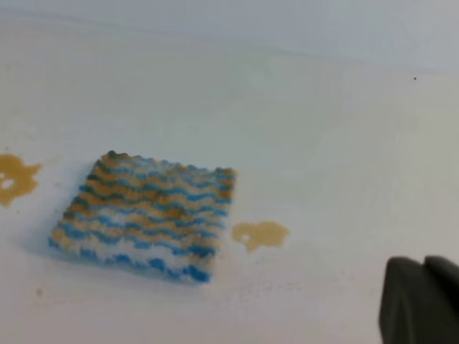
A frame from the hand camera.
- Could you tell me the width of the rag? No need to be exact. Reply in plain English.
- It's about 10 cm across.
